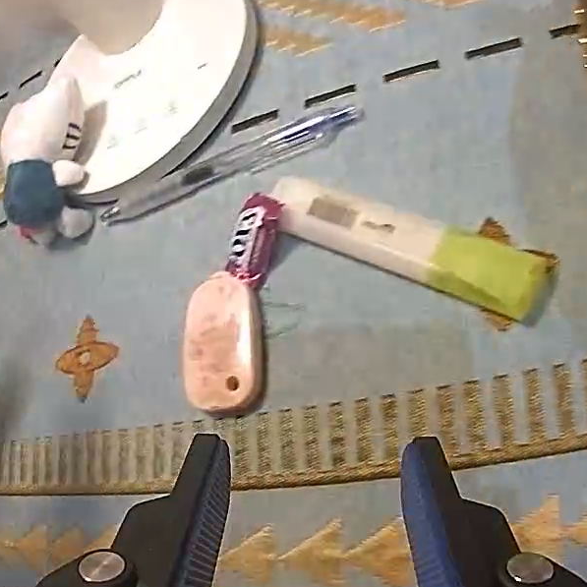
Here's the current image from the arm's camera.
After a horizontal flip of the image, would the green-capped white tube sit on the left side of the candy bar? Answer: yes
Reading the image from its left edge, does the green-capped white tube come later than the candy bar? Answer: yes
